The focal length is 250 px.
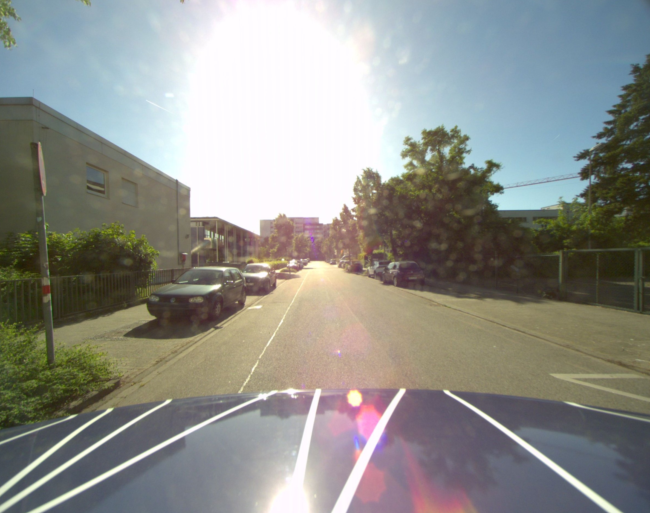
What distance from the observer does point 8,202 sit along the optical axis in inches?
391

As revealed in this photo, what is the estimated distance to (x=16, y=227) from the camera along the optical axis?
32.6 feet

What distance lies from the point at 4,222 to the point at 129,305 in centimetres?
708

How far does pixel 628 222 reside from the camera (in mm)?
27476

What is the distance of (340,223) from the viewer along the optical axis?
38.1 meters

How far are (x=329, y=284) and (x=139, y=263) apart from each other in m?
10.9

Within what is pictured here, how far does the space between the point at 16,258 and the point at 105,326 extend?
5.03 m

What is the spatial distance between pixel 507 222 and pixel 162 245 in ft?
90.7

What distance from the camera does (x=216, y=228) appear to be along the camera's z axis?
4002 centimetres

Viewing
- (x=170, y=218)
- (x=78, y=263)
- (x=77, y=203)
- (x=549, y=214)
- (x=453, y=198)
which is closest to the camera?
(x=78, y=263)

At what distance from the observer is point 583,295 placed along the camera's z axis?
12.0 meters

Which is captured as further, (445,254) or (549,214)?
(549,214)

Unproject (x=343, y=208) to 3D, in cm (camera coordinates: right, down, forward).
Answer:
(286, -746, 3975)

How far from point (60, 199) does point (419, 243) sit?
72.4 feet

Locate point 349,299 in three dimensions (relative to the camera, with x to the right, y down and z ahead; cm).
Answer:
(108, 189, 1073)

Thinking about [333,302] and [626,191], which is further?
[626,191]

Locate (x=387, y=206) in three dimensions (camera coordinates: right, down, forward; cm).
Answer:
(548, -436, 2224)

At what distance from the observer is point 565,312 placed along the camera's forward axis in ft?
25.1

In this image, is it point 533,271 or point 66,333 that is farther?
point 533,271

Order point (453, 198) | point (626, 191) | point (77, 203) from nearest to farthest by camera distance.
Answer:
point (77, 203) → point (453, 198) → point (626, 191)

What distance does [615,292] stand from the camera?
42.2ft

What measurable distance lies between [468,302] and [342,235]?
28945mm

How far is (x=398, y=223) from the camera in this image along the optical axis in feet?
70.7
